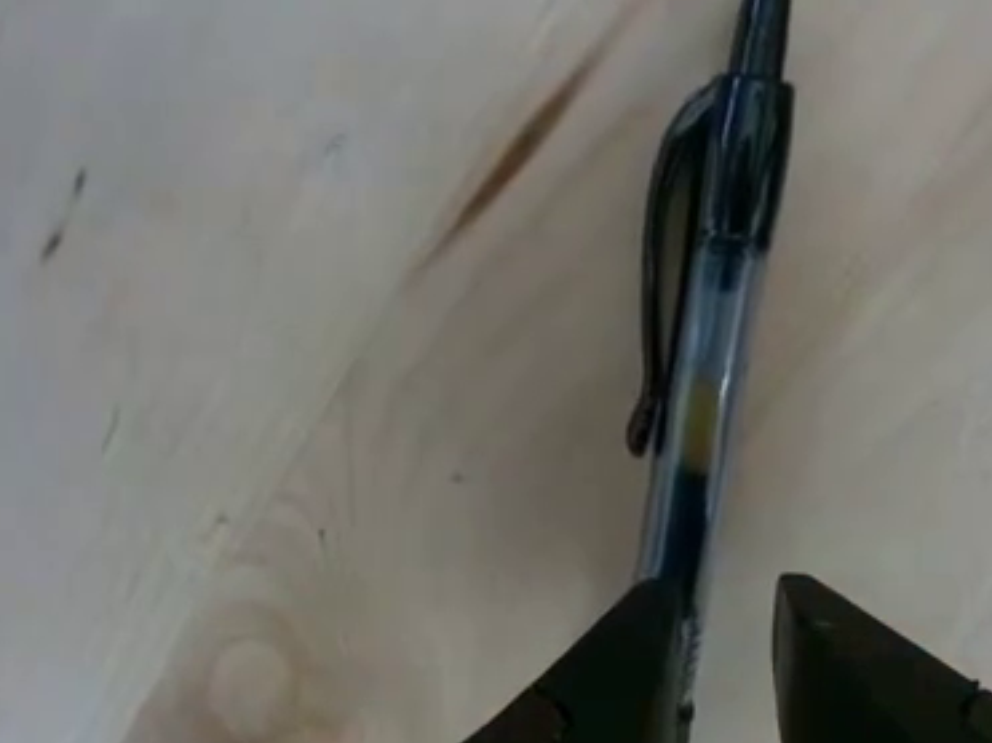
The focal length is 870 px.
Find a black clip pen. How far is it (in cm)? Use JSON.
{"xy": [731, 132], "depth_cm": 8.7}
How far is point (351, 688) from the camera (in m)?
0.106
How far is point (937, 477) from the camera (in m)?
0.104
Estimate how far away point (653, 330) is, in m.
0.094
